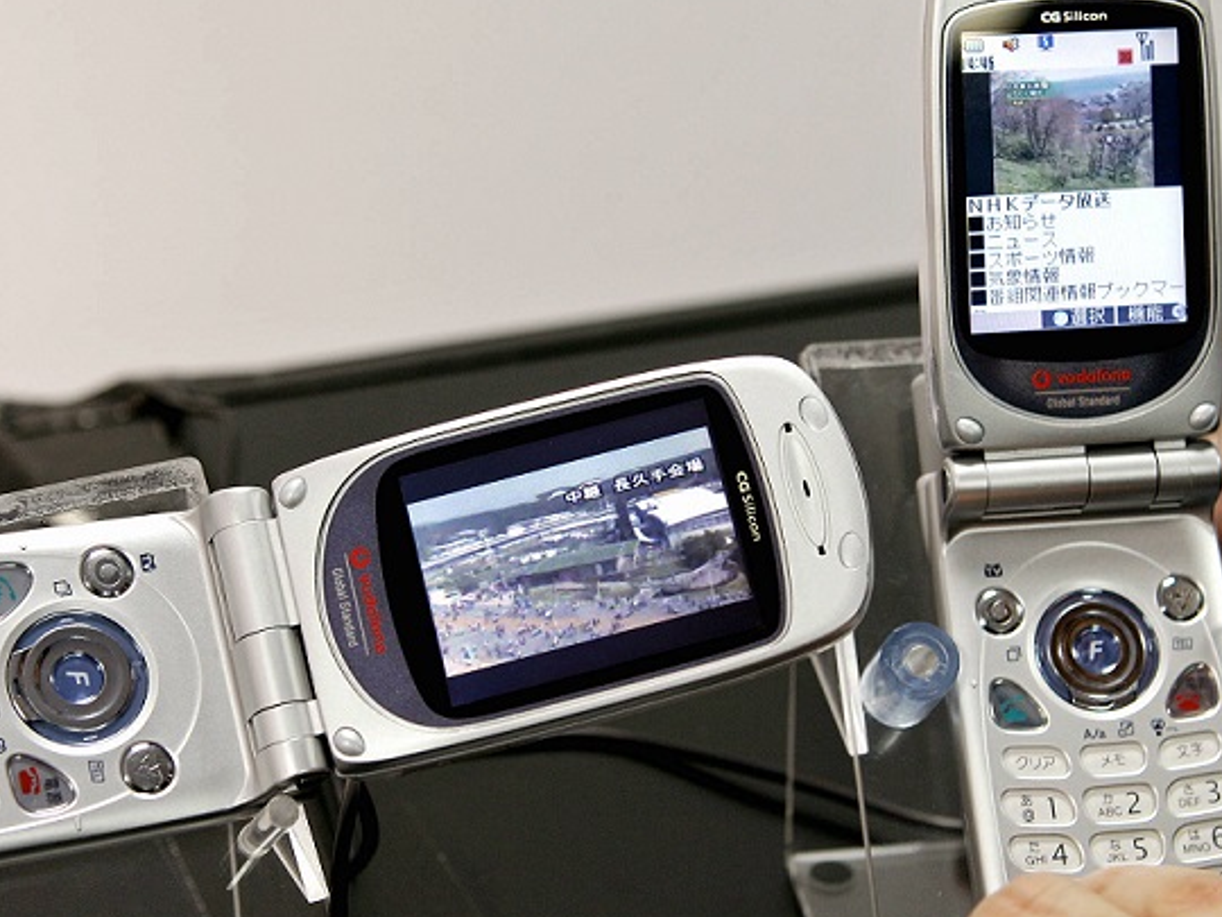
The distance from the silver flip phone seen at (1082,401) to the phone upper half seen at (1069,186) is 36mm.
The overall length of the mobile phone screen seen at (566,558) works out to 72mm.
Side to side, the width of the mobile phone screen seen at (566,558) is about 44mm.
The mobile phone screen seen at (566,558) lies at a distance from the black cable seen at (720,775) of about 99mm.
